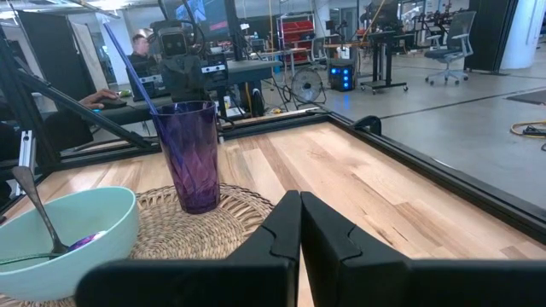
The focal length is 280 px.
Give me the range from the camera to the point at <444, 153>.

241.5 cm

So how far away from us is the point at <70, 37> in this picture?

321.7 cm

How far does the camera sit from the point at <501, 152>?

230.8 cm

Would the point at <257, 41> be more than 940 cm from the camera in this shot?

No

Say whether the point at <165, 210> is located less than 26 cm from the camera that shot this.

No

